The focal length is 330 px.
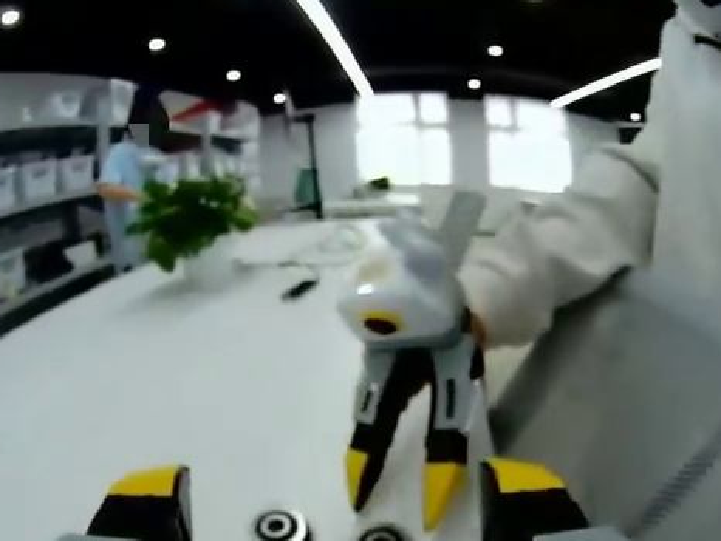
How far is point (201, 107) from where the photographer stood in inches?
134.48

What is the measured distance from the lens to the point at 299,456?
0.259 meters

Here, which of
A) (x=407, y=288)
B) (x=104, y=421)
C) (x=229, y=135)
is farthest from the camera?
(x=229, y=135)

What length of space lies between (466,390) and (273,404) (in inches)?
8.98

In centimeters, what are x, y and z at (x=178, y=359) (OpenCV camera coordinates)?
(-27.6, 13.0, 43.3)

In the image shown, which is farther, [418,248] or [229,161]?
[229,161]

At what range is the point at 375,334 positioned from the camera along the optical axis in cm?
21.6

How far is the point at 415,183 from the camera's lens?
16.126 ft

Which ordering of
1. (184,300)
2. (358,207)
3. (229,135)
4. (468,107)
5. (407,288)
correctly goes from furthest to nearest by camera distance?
1. (468,107)
2. (229,135)
3. (358,207)
4. (184,300)
5. (407,288)

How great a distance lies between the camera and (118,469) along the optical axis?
212 mm

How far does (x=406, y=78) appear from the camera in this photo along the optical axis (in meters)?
4.577

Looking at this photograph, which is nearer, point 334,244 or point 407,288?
point 407,288

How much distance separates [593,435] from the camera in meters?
0.180

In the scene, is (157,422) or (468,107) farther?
(468,107)

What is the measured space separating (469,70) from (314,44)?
2081 millimetres

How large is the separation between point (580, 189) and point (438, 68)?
15.244 feet

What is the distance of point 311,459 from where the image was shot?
255 mm

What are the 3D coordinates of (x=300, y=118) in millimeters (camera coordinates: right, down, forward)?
(-377, -1047, 2049)

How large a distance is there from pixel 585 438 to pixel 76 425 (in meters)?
0.537

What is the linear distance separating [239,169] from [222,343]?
13.073ft

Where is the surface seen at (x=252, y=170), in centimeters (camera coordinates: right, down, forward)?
(-145.3, -142.4, 427.8)

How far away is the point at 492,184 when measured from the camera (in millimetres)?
4727

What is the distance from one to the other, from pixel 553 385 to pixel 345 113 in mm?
5329
